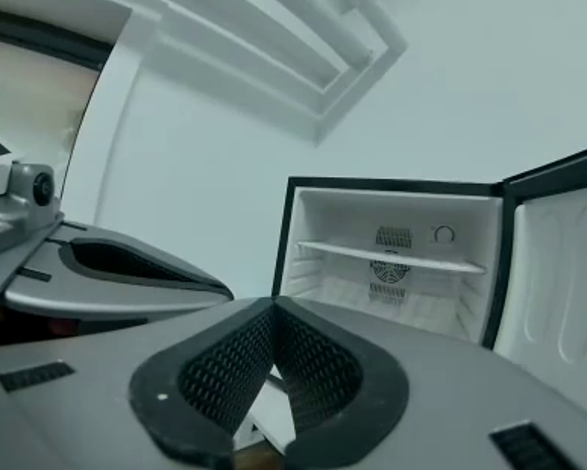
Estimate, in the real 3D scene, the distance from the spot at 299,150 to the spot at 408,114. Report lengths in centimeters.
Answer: Approx. 57.1 centimeters
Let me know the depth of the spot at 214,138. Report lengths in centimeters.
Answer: Approx. 83.7 centimeters
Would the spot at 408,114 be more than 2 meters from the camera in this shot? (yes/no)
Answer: No
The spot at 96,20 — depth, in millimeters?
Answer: Approx. 463 millimeters
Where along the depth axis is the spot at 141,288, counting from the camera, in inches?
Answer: Approx. 3.4 inches
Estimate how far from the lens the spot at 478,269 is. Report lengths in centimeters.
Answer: Approx. 35.6 centimeters
